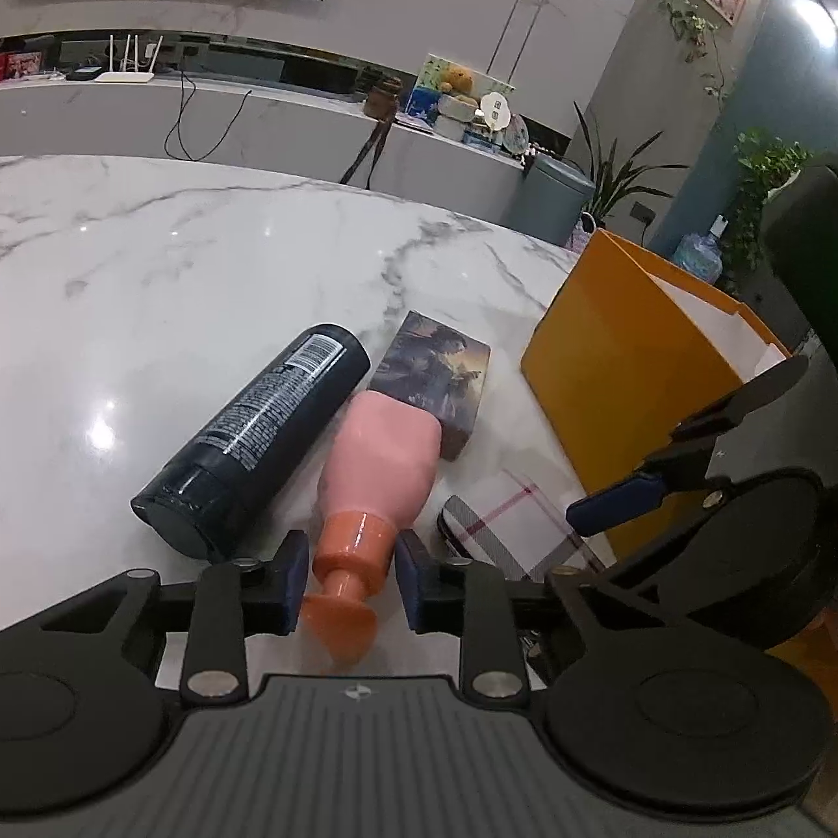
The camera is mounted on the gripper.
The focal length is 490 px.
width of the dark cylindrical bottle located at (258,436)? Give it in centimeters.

~3.8 centimeters.

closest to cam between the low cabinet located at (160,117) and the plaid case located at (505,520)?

The plaid case.

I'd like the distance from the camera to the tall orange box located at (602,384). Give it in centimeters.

~25.0 centimeters.

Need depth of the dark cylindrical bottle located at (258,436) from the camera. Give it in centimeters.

~17.9 centimeters.

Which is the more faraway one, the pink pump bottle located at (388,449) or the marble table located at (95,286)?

The marble table.

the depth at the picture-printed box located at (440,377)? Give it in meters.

~0.250 meters.

